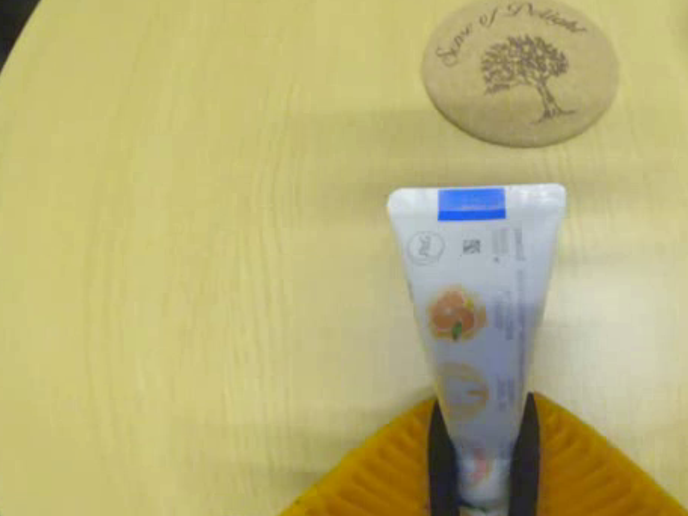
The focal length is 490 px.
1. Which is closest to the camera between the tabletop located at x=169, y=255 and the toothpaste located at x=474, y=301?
The toothpaste.
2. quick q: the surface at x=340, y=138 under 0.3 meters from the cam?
Yep.
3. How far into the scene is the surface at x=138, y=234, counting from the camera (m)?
Around 0.215 meters.
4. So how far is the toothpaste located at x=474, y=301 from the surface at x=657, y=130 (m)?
Around 0.134 meters.
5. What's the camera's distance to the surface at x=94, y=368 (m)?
Around 0.219 meters.
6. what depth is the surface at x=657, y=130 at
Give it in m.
Around 0.155 meters.
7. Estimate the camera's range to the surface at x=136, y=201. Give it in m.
Around 0.217 meters.
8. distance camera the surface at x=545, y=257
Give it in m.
Around 0.086 meters.
